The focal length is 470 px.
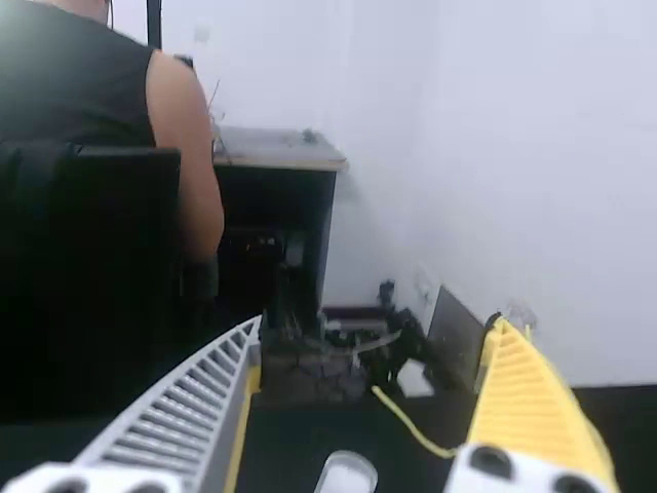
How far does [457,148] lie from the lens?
1.299 meters

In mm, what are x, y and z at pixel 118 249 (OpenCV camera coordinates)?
(-222, 8, 523)

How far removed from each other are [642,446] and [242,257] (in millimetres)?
1541

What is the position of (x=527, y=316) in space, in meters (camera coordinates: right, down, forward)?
(0.445, 0.160, 0.990)

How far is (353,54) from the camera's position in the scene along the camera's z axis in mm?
1722

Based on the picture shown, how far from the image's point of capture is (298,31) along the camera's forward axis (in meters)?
1.877

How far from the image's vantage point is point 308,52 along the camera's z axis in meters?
1.905

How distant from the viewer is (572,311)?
2.865 feet

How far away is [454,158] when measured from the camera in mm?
1316

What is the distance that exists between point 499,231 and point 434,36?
0.726m

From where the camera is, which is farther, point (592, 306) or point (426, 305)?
point (426, 305)

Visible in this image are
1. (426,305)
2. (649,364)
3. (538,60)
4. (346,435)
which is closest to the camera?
(346,435)

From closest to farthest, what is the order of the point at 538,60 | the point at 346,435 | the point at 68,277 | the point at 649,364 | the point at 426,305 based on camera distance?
the point at 346,435 < the point at 68,277 < the point at 649,364 < the point at 538,60 < the point at 426,305

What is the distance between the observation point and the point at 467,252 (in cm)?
122.2

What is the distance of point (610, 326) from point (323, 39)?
1528mm

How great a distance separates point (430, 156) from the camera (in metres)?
1.452

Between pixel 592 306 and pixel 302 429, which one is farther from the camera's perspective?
pixel 592 306

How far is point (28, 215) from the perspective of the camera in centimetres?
46.5

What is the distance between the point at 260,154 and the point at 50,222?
120.5 cm

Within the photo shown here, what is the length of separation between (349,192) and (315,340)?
0.559 metres

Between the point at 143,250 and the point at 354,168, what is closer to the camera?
the point at 143,250

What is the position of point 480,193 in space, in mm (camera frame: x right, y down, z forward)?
(414, -121, 1177)

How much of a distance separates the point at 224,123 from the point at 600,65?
1.484 metres
